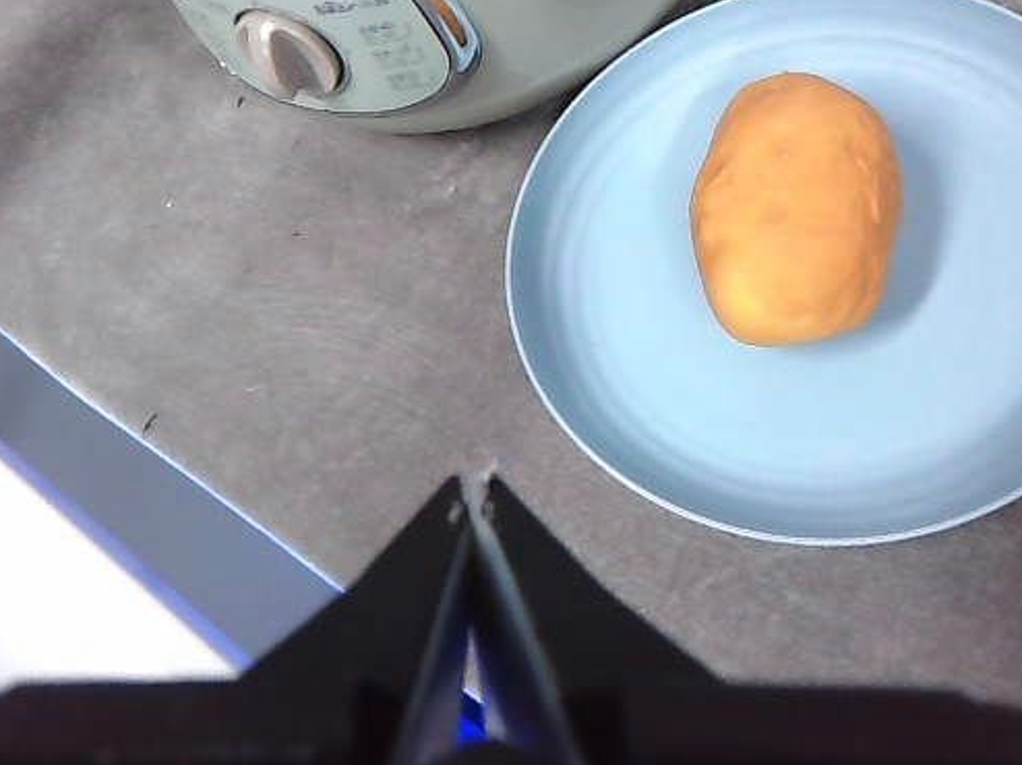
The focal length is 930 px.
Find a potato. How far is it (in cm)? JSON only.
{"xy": [799, 187], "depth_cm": 27.2}
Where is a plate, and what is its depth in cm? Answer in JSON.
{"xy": [900, 426], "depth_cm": 29.0}
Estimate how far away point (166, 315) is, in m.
0.415
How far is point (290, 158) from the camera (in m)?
0.425
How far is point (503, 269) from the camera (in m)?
0.365
